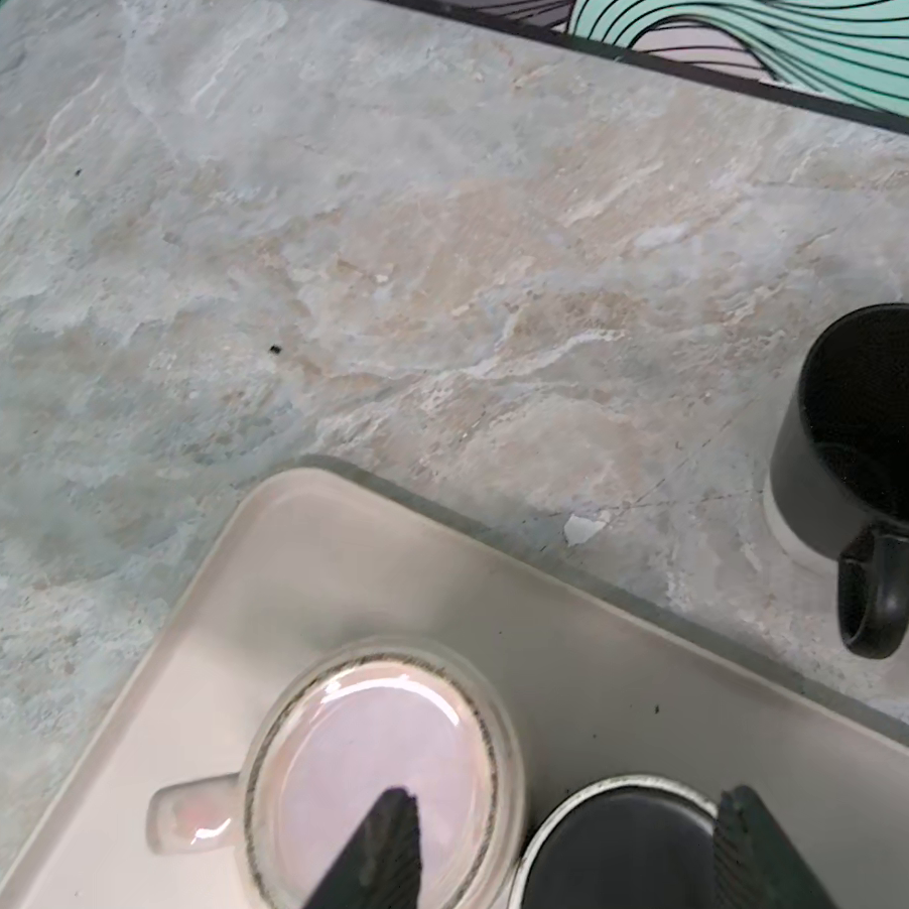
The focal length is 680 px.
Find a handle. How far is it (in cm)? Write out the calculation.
Pixel: (881, 557)
Opposite edges: (870, 657), (881, 526)
Size in the image = √((881 − 870)² + (657 − 526)²) = 131 px
Real size ≈ 4.7 cm
Distance = focal length × real size / size in the image = 680 × 4.7 / 131 = 24.4 cm
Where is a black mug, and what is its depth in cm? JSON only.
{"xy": [908, 439], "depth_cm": 31.6}
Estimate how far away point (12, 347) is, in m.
0.392
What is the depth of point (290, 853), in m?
0.191
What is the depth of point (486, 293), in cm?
41.0
